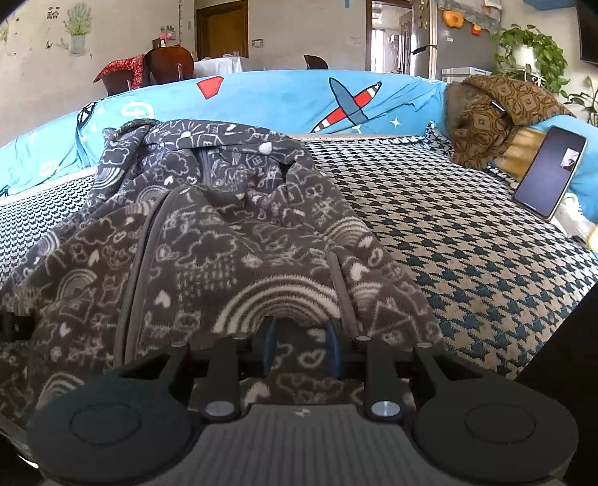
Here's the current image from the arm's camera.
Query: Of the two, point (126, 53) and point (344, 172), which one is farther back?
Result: Point (126, 53)
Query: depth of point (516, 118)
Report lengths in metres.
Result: Approximately 0.31 m
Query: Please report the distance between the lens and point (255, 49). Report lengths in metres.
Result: Approximately 3.39 m
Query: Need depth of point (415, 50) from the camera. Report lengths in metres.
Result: Approximately 1.83 m
